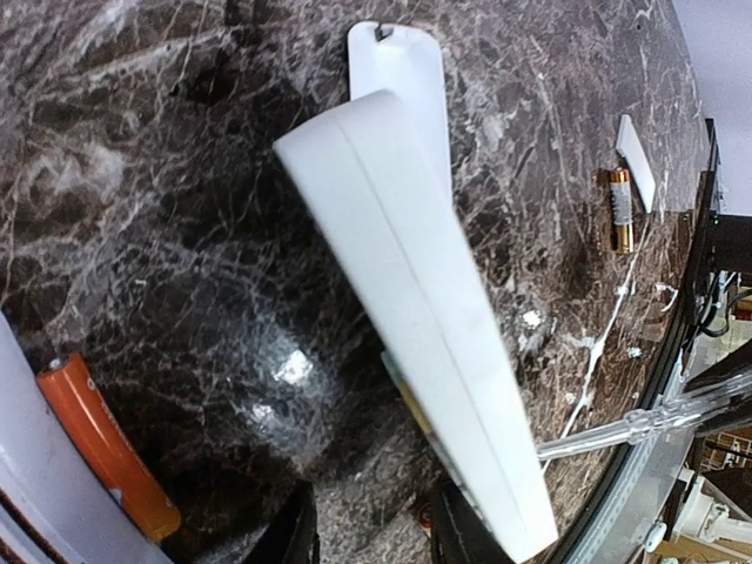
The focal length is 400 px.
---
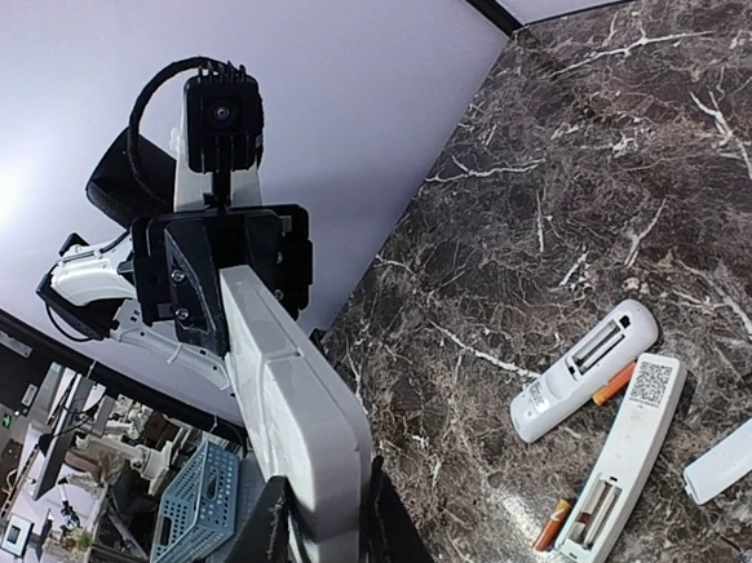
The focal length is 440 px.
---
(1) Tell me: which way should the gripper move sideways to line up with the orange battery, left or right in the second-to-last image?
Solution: left
